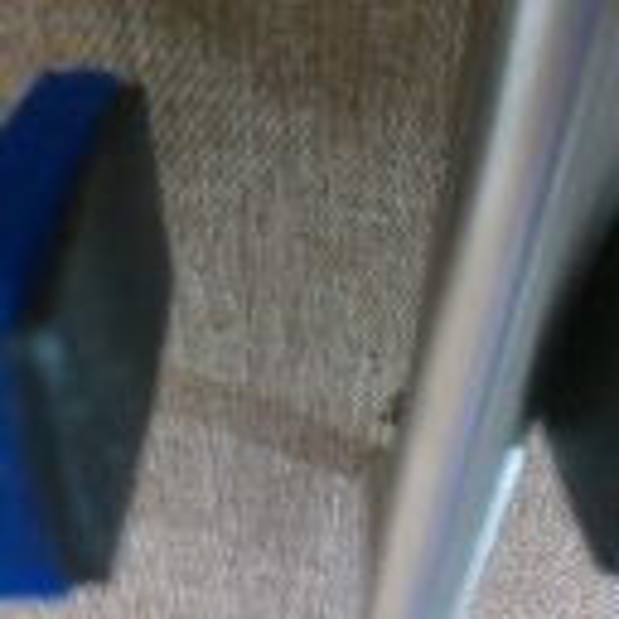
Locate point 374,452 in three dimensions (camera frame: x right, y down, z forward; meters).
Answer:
(0.012, 0.020, 0.111)

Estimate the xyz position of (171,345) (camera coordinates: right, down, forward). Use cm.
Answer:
(-2.3, 0.5, 10.0)

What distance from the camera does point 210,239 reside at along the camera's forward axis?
88mm

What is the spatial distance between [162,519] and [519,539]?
7.5 centimetres

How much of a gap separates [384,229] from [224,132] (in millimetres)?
25

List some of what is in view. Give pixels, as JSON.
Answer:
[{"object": "silver handle", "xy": [471, 316]}]

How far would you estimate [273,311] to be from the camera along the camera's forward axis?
0.10 metres

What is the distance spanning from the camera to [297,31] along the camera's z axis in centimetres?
7.3

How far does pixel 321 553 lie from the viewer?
12.9cm

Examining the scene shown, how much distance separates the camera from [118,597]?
0.466 ft

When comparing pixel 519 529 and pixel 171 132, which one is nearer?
pixel 171 132

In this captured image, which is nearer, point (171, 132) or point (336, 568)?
point (171, 132)

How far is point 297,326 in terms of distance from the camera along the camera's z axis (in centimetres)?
9.6

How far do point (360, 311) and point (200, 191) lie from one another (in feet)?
0.09

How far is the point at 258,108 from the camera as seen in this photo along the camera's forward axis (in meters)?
0.08

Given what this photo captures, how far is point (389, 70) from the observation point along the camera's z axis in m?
0.07

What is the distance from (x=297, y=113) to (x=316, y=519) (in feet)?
0.23
